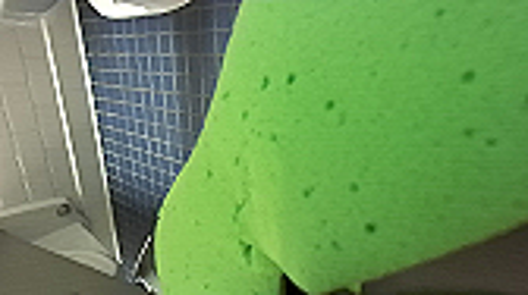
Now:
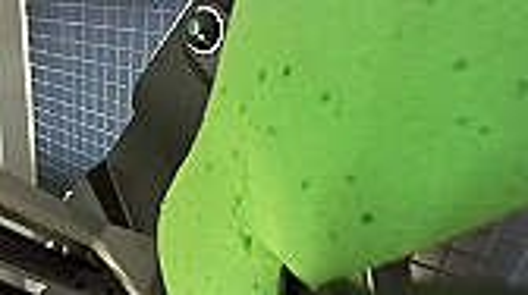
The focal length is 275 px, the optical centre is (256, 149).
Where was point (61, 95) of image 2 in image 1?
[124, 125]
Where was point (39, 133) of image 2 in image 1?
[108, 161]
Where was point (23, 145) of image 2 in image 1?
[96, 174]
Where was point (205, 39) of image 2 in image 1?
hidden
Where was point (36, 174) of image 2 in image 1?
[109, 198]
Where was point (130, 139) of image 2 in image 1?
hidden
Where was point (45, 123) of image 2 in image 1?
[113, 152]
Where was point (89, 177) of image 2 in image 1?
hidden
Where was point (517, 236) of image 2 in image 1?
out of view
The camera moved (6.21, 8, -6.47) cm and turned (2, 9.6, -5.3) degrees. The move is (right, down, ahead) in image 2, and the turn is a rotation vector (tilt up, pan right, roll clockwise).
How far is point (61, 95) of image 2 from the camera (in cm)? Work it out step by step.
Match in image 1: (124, 125)
Lens distortion: small
With the camera's turn undone = (124, 125) rotated by (-2, -9.6, 5.3) degrees = (65, 117)
Parallax in y = 117 - 95 = 22 px
Pixels from centre = 117 - 149 = -32 px
Depth = (focal length * move down - pixels from centre * move ahead) / parallax = (275 * 8 - (-32) * (-6.47)) / 22 = (2200 - 207.04) / 22 = 1992.96 / 22 = 90.6 cm
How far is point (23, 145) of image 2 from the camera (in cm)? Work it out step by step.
Match in image 1: (96, 174)
Lens distortion: small
With the camera's turn undone = (96, 174) rotated by (-2, -9.6, 5.3) degrees = (24, 168)
Parallax in y = 168 - 145 = 23 px
Pixels from centre = 168 - 149 = 19 px
Depth = (focal length * move down - pixels from centre * move ahead) / parallax = (275 * 8 - 19 * (-6.47)) / 23 = (2200 - (-122.93)) / 23 = 2322.93 / 23 = 101.0 cm
